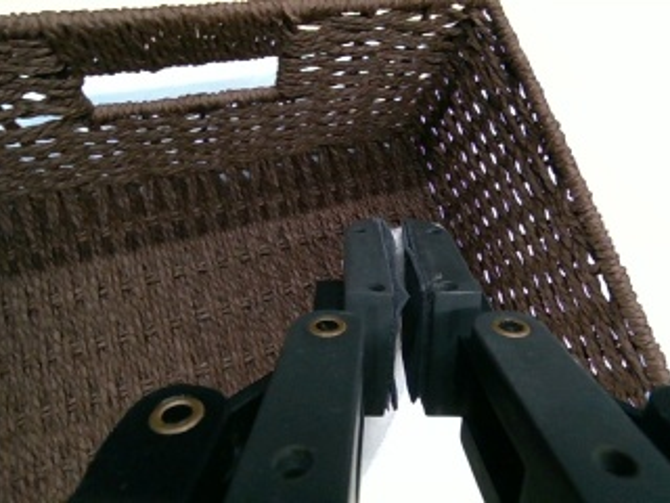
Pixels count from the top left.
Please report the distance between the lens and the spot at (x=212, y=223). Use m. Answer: 0.258
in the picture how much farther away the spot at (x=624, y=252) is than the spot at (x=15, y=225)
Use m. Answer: 0.070
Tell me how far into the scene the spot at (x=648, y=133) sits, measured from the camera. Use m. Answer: 0.346
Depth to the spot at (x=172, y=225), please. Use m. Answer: 0.253
